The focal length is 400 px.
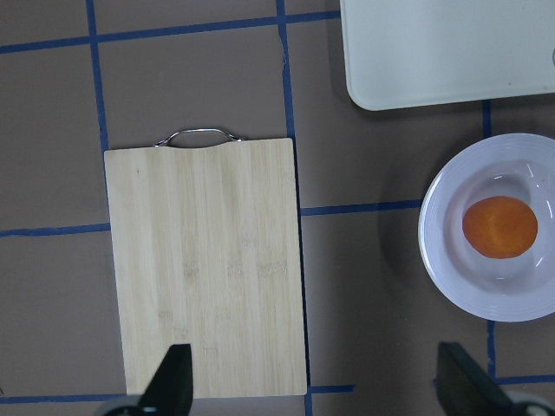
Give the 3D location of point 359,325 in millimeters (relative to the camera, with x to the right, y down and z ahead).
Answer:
(104, 152, 527)

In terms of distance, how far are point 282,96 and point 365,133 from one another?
0.376ft

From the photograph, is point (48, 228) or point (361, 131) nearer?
point (361, 131)

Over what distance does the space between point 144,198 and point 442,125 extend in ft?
1.275

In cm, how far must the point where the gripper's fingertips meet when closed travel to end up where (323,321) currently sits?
38.3

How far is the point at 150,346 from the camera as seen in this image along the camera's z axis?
21.16 inches

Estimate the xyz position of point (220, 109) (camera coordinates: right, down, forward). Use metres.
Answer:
(-0.075, -0.128, 0.513)

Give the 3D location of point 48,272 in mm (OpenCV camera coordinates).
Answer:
(-314, 86, 546)

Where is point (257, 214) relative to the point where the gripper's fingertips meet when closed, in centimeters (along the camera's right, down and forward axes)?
(-4.1, -5.1, 35.3)

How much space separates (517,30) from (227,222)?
0.423 m

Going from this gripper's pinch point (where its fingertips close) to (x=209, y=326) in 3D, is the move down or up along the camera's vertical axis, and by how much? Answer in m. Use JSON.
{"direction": "down", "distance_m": 0.096}

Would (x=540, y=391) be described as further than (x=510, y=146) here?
Yes

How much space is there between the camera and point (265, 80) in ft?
1.660

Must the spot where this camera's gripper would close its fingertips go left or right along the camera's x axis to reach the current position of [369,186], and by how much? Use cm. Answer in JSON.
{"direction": "right", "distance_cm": 10.2}

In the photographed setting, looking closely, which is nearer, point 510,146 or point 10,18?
point 510,146

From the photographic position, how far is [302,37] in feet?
1.637

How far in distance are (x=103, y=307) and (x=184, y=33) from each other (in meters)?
0.377

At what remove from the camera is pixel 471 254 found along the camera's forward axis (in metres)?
0.505

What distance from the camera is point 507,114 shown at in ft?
1.620

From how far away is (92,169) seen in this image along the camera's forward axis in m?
0.529

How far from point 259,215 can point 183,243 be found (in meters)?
0.106

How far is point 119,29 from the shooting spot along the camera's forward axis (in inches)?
20.13

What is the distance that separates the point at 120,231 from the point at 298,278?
24.0 cm

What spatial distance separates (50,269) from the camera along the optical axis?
546mm

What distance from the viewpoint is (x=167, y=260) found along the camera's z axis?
52.5 cm
